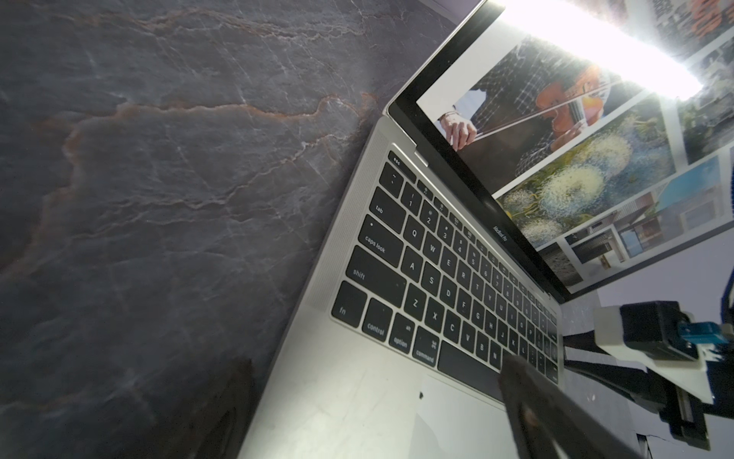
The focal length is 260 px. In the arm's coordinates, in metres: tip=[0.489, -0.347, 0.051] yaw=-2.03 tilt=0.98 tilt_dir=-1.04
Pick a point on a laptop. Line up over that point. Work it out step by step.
Laptop: pixel (437, 290)
Going straight down, the gripper lands at: (332, 361)
Error right in the image ~ 0.075 m
Error up in the image ~ 0.033 m
Image right, in the arm's axes = (cos(yaw), sin(yaw)) = (cos(-2.03), sin(-2.03)) = (-0.443, -0.896)
Image up, in the arm's axes = (-sin(yaw), cos(yaw)) = (0.896, -0.443)
Move = error right * image right + error up * image up = 0.075 * (-0.443, -0.896) + 0.033 * (0.896, -0.443) = (-0.004, -0.082) m
Goal = tip + move = (0.489, -0.347) + (-0.004, -0.082) = (0.485, -0.429) m
Distance to move = sqrt((-0.004)**2 + (-0.082)**2) = 0.082 m
Lined up already (within 0.02 m)? 0.082 >= 0.02, so no
